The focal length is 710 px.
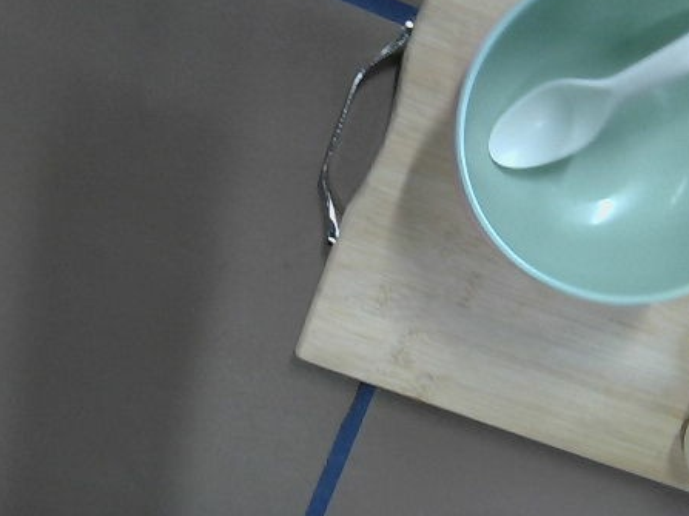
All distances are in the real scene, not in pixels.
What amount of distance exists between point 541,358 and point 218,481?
0.18 meters

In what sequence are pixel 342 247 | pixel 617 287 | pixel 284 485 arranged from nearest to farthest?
pixel 617 287 → pixel 342 247 → pixel 284 485

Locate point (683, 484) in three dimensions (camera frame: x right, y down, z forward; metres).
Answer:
(0.182, 0.122, 0.381)

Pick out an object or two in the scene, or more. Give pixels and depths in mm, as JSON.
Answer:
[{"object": "green bowl", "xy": [629, 134], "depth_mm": 332}]

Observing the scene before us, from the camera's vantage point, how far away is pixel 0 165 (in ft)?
1.15

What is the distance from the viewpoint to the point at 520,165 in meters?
0.33

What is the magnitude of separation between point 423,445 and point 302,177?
0.509 feet

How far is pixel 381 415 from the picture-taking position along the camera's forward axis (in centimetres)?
37.5

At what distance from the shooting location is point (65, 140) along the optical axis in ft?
1.15

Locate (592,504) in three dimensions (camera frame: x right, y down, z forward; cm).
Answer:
(13.5, 13.5, 38.6)

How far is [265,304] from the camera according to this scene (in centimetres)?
36.5

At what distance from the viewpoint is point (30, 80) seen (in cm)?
34.7

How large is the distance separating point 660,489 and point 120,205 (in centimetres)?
32.4

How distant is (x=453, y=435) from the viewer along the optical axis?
378 millimetres

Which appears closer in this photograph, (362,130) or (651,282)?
(651,282)

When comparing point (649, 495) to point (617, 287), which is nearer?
point (617, 287)

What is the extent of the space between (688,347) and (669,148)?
11.1 cm

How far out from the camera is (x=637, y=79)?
29.4cm
